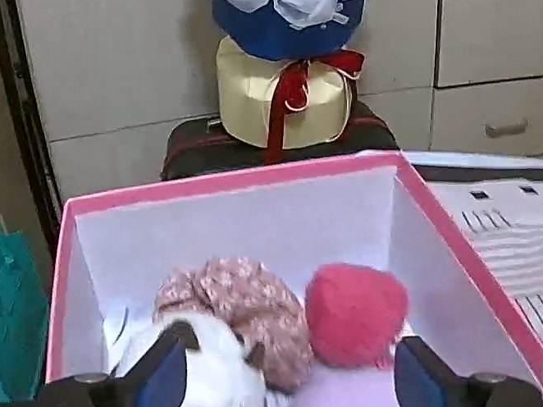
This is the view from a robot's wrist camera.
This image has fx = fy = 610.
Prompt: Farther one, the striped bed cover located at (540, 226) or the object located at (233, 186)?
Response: the striped bed cover

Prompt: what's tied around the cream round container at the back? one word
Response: Ribbon

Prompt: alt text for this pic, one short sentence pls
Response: A pink-rimmed box holds soft, fluffy items in front of a cream container with a red ribbon.

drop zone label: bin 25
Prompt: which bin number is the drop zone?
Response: Bin 25

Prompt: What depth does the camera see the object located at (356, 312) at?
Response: 0.315 metres

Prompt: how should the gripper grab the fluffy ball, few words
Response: Gently, with a light squeeze

